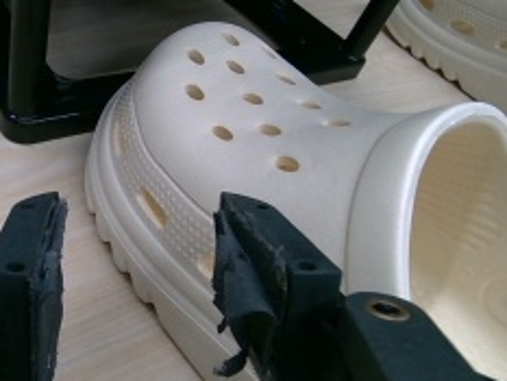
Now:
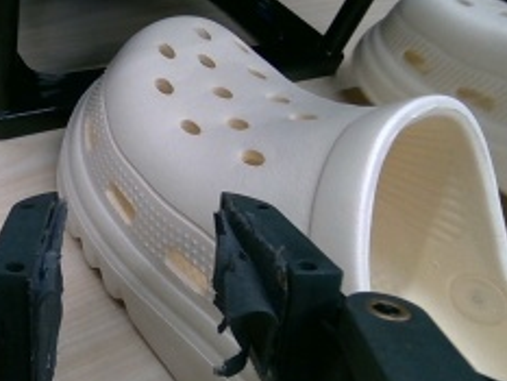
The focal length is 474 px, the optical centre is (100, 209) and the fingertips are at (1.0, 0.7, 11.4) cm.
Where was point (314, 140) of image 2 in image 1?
[349, 146]
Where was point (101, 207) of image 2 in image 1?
[131, 212]
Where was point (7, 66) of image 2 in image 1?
[36, 71]
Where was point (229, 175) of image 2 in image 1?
[263, 180]
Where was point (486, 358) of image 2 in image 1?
out of view
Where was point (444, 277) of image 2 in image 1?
[478, 283]
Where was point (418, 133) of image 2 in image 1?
[456, 140]
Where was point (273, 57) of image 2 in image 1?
[297, 62]
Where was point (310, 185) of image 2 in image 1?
[347, 192]
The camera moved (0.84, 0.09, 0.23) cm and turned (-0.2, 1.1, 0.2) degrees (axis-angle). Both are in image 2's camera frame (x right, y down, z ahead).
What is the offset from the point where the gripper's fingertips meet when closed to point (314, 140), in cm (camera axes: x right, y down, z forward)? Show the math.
In image 1: (349, 146)
Lens distortion: small
Corrected for the turn = (349, 146) rotated by (0.2, -1.1, -0.2) degrees = (337, 144)
Shift in x = 337 − 314 = 23 px
Pixels from centre = 337 − 100 = 237 px
Depth = (focal length × move right − pixels from centre × move ahead) ÷ shift = (474 × 0.84 − 237 × 0.23) ÷ 23 = (398.16 − 54.51) ÷ 23 = 343.65 ÷ 23 = 14.9 cm
Right of the camera = (x − centre x) × depth ÷ focal length = (314 − 100) × 14.9 ÷ 474 = 6.7 cm
Down from the camera = (y − centre y) × depth ÷ focal length = (140 − 209) × 14.9 ÷ 474 = -2.2 cm
Offset = (right, down, depth) − fingertips = (6.7, -2.2, 14.9) − (1.0, 0.7, 11.4) = (5.7, -2.9, 3.5) cm
Is that point where the fingertips would close? no
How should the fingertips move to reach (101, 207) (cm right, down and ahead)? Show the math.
In image 1: (131, 212)
Lens distortion: small
Corrected for the turn = (131, 212) rotated by (0.2, -1.1, -0.2) degrees = (122, 210)
Shift in x = 122 − 101 = 21 px
Pixels from centre = 122 − 100 = 22 px
Depth = (focal length × move right − pixels from centre × move ahead) ÷ shift = (474 × 0.84 − 22 × 0.23) ÷ 21 = (398.16 − 5.06) ÷ 21 = 393.1 ÷ 21 = 18.7 cm
Right of the camera = (x − centre x) × depth ÷ focal length = (101 − 100) × 18.7 ÷ 474 = 0.0 cm
Down from the camera = (y − centre y) × depth ÷ focal length = (207 − 209) × 18.7 ÷ 474 = -0.1 cm
Offset = (right, down, depth) − fingertips = (0.0, -0.1, 18.7) − (1.0, 0.7, 11.4) = (-1.0, -0.8, 7.3) cm
Is that point where the fingertips would close? no
